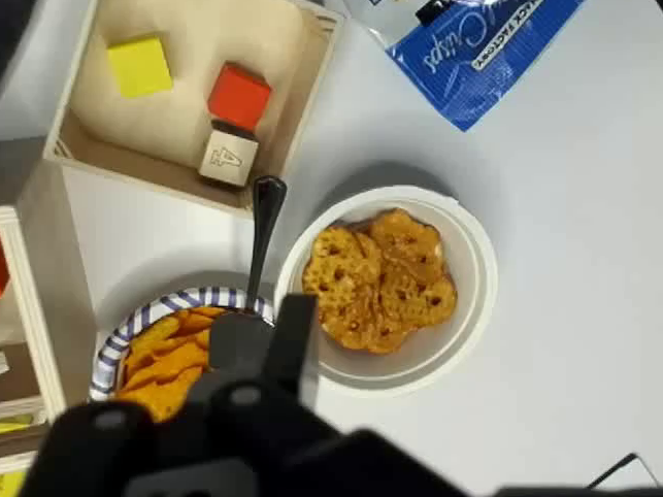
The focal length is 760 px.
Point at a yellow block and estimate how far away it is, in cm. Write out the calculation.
Position in the image: (136, 56)
Edge pixels: (132, 41), (147, 94)
Span in pixels = sqrt((147 - 132)**2 + (94 - 41)**2) = 55 px
Real span ~ 3.0 cm
Depth = focal length * real span / span in pixels = 760 * 3.0 / 55 = 41.5 cm
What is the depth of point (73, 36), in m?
0.453
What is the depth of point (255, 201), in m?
0.440
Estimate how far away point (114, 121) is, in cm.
46.9
